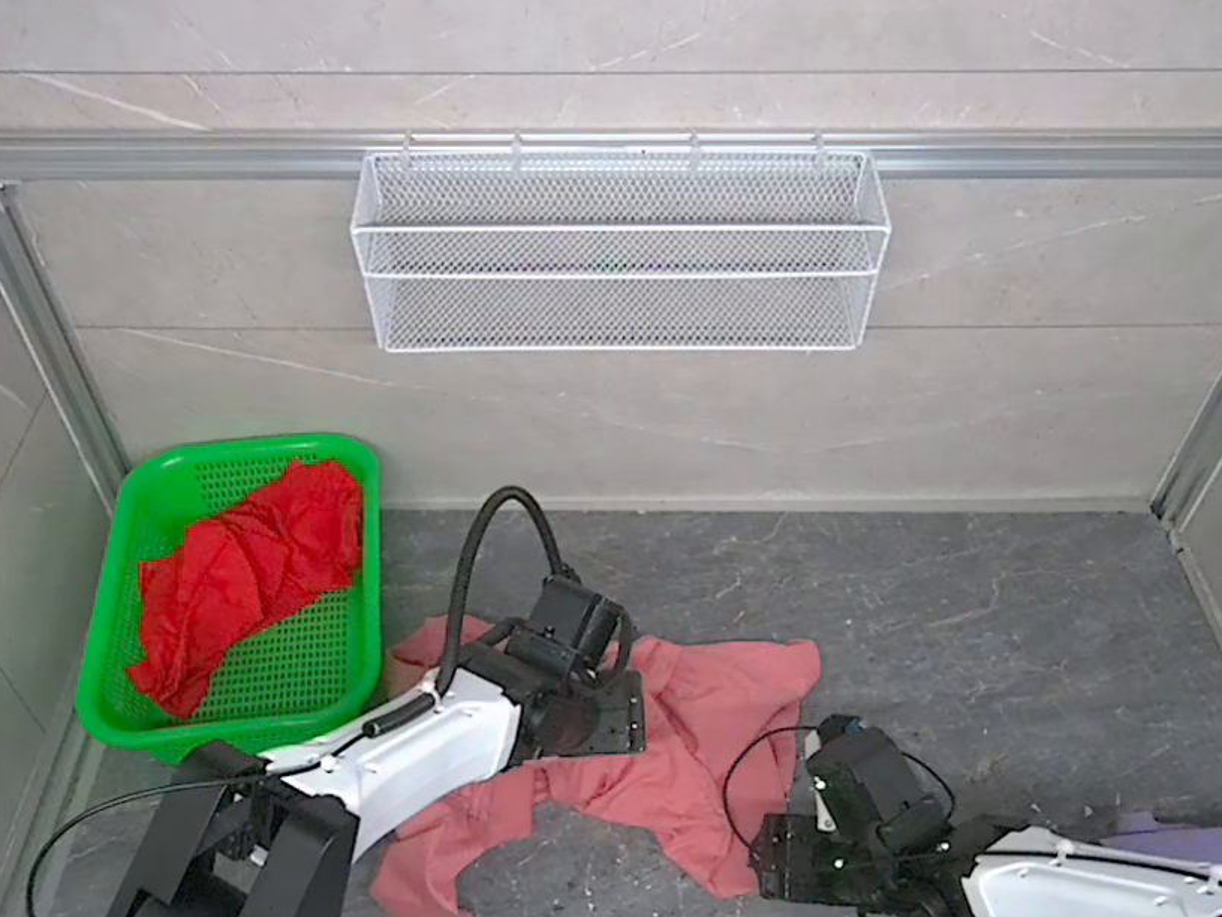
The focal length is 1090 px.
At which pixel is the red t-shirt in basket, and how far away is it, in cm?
(307, 529), 114.7 cm
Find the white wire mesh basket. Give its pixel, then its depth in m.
(450, 264), 0.898 m
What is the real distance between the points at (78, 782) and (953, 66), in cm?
100.3
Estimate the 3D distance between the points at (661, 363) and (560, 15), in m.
0.350
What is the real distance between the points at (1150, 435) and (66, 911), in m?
1.181
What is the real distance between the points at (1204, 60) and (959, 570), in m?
0.511
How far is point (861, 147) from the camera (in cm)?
91.8
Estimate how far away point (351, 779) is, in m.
0.547
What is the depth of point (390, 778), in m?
0.574
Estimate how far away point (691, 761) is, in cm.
97.0
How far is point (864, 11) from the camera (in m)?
0.858
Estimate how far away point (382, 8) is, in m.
0.856
